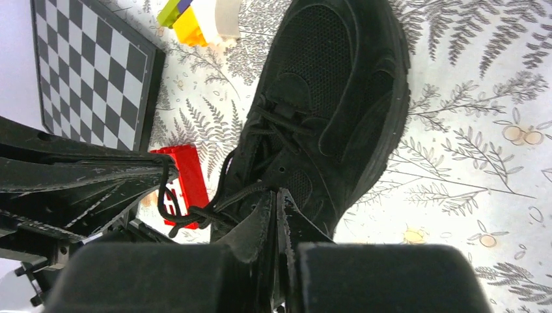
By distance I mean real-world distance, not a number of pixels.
1. If I drew a straight line from point (380, 201) to point (237, 40), how long would it be? Reply in plain English.
Just about 196 millimetres.
2. please estimate depth for point (13, 63)
Reply in plain English.
I'd estimate 536 millimetres.
3. For point (382, 54) and point (380, 201), whose distance to the camera is larger? Reply in plain English.
Point (380, 201) is deeper.
